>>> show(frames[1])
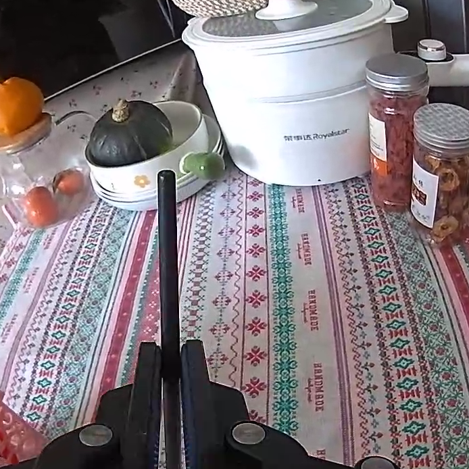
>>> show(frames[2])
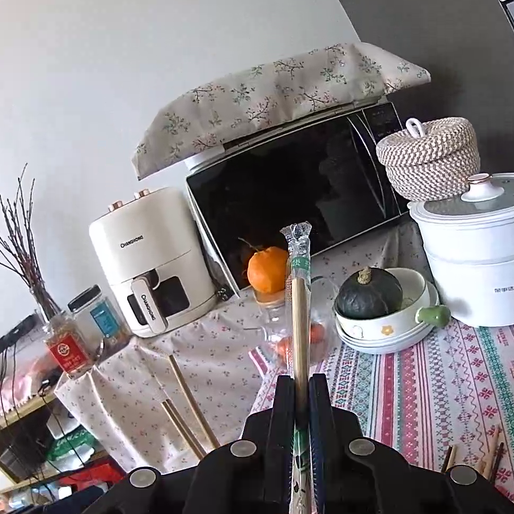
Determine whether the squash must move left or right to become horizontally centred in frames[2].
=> left
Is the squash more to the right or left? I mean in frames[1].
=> left
